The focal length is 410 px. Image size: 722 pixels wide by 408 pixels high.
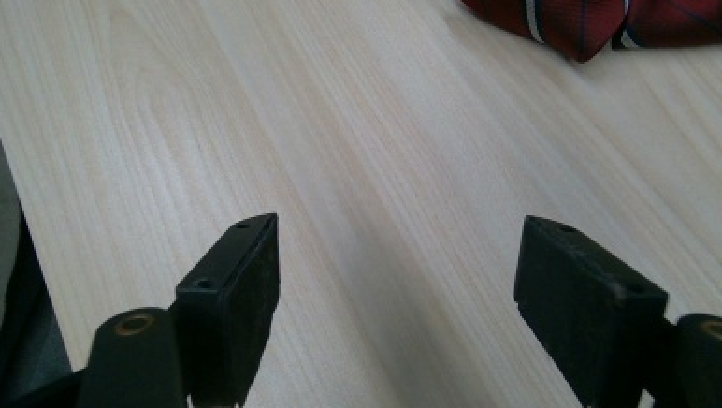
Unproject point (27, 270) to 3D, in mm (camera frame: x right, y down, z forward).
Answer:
(-192, 38, 230)

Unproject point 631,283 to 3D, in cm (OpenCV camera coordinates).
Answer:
(4.4, 1.3, 6.6)

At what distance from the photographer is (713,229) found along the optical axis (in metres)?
0.150

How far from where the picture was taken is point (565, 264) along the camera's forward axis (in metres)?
0.079

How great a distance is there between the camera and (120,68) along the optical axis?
185 mm

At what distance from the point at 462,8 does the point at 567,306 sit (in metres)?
0.148

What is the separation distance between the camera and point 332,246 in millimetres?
158

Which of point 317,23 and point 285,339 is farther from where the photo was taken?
point 317,23

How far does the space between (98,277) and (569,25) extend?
0.687 ft

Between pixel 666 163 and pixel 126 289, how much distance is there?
21.7cm

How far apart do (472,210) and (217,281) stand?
112 mm

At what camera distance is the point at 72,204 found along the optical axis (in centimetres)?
16.9

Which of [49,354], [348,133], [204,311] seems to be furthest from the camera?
[49,354]

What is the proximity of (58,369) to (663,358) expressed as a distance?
297mm

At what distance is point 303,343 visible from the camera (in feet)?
0.489

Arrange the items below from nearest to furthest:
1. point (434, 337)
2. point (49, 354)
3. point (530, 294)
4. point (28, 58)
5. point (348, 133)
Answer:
1. point (530, 294)
2. point (434, 337)
3. point (348, 133)
4. point (28, 58)
5. point (49, 354)

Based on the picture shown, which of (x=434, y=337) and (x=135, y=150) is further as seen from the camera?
(x=135, y=150)

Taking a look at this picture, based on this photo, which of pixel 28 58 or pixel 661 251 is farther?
pixel 28 58

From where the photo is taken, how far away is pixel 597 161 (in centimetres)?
15.9

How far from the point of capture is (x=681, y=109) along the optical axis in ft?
0.533

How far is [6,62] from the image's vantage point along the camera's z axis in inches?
7.51

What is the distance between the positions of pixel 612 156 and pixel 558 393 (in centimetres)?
9.2

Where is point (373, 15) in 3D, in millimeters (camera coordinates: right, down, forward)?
(5, -84, 183)
